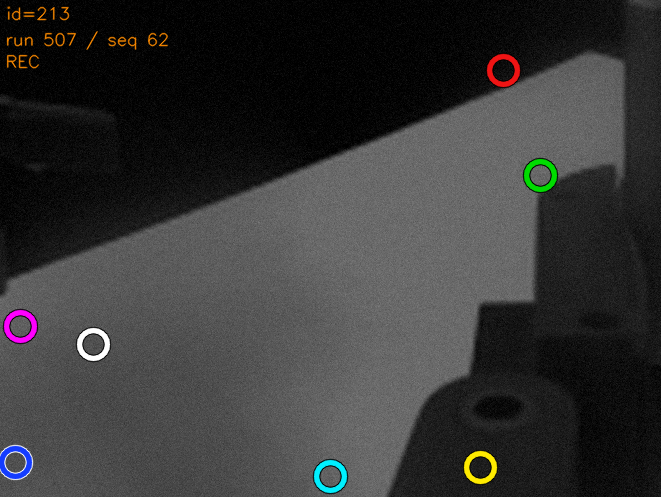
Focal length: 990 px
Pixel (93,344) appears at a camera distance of 49.7 centimetres.
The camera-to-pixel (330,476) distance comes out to 37.3 centimetres.
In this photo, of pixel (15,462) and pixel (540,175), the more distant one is pixel (540,175).
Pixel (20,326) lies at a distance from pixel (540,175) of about 26.9 centimetres.
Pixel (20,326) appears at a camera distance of 52.9 centimetres.
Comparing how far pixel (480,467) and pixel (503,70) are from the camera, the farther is pixel (503,70).
